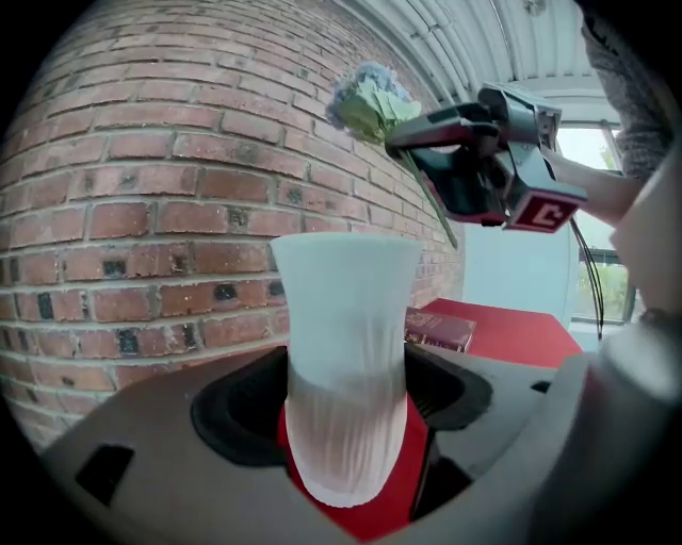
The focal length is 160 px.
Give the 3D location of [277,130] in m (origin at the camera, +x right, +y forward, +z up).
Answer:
(-0.124, 0.234, 0.265)

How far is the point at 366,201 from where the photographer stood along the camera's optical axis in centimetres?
40.0

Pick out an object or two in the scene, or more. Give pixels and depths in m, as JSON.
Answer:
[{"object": "maroon book", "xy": [439, 329], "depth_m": 0.332}]

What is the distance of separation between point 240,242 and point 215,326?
0.137 metres

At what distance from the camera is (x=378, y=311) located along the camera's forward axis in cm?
7.4

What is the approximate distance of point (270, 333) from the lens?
0.861ft

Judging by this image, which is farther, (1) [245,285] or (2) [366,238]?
(1) [245,285]

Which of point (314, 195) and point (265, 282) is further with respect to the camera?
point (314, 195)

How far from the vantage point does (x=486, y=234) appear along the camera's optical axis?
1274mm

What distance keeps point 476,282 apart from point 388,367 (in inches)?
73.63

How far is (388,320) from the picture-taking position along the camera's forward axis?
3.06 inches

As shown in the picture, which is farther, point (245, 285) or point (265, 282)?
point (265, 282)

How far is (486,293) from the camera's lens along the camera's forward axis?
51.85 inches

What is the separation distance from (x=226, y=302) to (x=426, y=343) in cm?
38.6

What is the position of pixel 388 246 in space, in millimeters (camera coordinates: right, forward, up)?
(20, 69, 11)

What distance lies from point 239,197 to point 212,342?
9.11 inches

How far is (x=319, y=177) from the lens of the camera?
1.000ft

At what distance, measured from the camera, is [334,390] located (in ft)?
0.241
